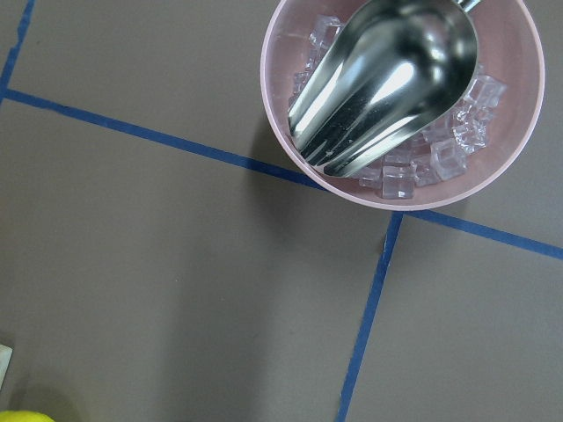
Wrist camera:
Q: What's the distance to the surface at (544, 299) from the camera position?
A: The camera is 37.0 centimeters from the surface at (544, 299).
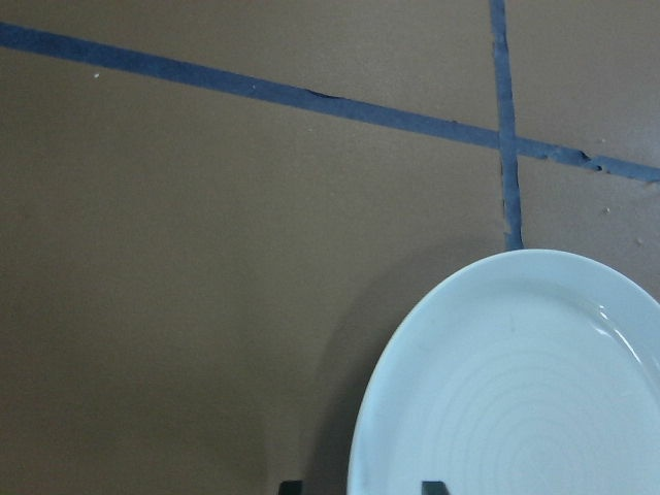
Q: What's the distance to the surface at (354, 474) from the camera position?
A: The camera is 17.0 centimeters from the surface at (354, 474).
